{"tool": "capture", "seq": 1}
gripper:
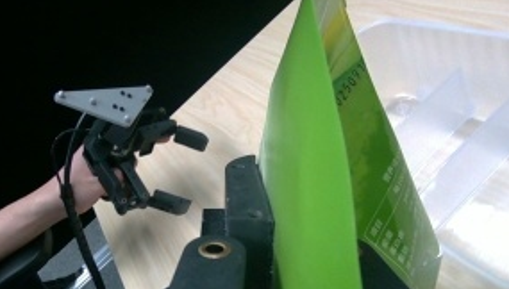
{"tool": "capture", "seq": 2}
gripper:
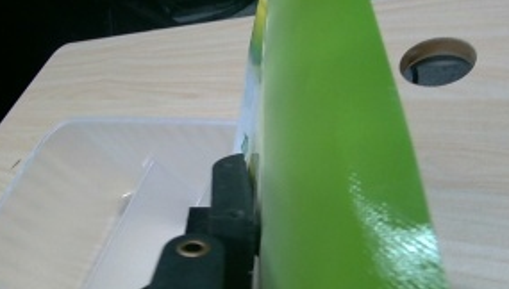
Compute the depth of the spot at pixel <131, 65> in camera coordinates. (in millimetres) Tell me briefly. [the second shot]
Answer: It's 476 mm away.
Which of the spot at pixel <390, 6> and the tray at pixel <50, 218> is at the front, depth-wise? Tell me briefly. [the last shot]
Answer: The tray at pixel <50, 218> is closer to the camera.
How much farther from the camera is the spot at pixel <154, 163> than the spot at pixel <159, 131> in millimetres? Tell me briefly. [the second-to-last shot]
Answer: By about 147 mm.
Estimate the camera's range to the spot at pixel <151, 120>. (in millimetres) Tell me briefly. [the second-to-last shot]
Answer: Roughly 444 mm from the viewpoint.
